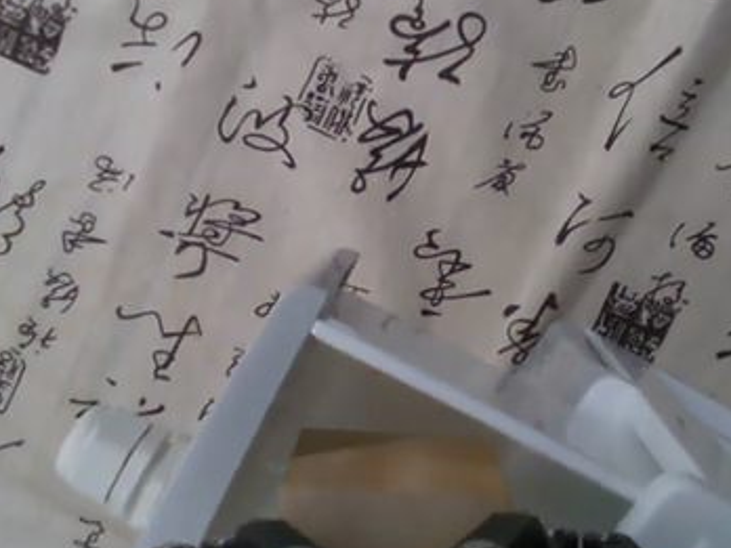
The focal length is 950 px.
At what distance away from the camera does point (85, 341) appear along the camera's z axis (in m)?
0.444

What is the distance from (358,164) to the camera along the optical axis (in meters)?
0.420

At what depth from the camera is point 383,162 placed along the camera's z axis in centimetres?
42.0

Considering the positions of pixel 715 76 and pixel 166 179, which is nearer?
pixel 715 76

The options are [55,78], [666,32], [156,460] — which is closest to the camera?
[156,460]

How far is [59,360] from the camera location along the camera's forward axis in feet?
1.464

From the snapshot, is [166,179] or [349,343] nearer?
[349,343]

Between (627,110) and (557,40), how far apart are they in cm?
4.3

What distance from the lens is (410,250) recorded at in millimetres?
426

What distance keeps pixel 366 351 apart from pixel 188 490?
2.41 inches

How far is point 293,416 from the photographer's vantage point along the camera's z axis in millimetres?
262

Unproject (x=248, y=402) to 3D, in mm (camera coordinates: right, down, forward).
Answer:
(-31, 34, 253)

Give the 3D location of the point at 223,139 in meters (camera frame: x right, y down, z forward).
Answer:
(-0.063, -0.060, 0.427)

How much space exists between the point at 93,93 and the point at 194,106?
45mm

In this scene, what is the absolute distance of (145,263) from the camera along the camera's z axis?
0.437 metres

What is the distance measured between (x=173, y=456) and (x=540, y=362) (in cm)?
17.4

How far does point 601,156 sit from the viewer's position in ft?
1.349

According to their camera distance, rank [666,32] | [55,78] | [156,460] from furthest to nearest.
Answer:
[55,78]
[666,32]
[156,460]

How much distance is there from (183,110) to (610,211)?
19.4cm

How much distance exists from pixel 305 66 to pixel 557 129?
115mm

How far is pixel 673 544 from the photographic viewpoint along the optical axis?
234 mm

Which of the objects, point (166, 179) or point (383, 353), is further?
point (166, 179)

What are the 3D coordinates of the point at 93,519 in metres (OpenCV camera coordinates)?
(-0.128, 0.116, 0.455)
